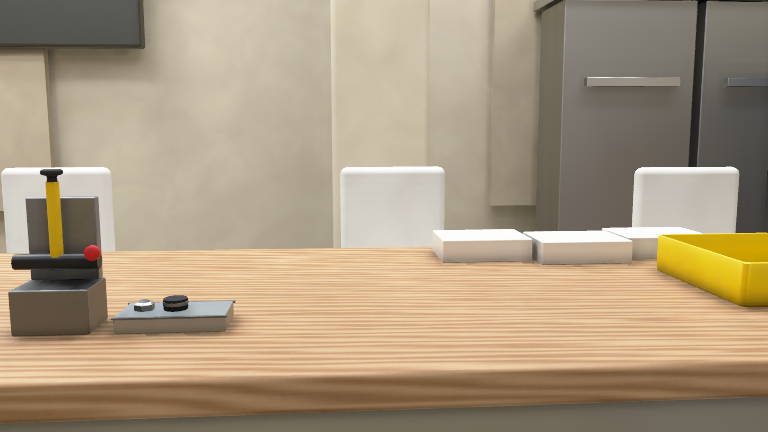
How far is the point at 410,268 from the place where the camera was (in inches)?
66.59

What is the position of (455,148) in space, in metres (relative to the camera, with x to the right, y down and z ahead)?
(0.478, -0.451, 4.481)

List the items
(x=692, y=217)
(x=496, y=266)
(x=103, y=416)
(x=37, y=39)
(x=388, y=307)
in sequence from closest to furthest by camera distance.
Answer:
(x=103, y=416)
(x=388, y=307)
(x=496, y=266)
(x=692, y=217)
(x=37, y=39)

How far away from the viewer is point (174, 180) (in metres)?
4.36

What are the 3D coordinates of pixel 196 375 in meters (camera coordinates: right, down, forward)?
(-0.269, 0.229, 0.962)

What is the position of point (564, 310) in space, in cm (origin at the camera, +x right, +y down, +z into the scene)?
(35.0, 18.3, 130.0)

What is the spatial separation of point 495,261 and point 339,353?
0.81 meters

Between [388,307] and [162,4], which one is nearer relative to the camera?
[388,307]

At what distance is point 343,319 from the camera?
48.89 inches

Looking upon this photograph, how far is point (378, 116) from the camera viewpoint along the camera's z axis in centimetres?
342.1

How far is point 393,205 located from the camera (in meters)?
2.80

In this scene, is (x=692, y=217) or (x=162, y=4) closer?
(x=692, y=217)

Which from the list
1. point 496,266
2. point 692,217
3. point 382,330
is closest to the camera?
point 382,330

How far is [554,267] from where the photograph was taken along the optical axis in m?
1.70

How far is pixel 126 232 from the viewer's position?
438.0 centimetres

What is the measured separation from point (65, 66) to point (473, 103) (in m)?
2.61

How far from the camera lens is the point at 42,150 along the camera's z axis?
417.6cm

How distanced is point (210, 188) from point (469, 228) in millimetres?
1745

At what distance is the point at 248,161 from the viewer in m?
4.38

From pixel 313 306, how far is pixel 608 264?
0.83 meters

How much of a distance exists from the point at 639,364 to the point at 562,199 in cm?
310.6

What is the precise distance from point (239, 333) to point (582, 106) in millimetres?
3249

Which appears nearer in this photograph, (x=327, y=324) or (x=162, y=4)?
(x=327, y=324)
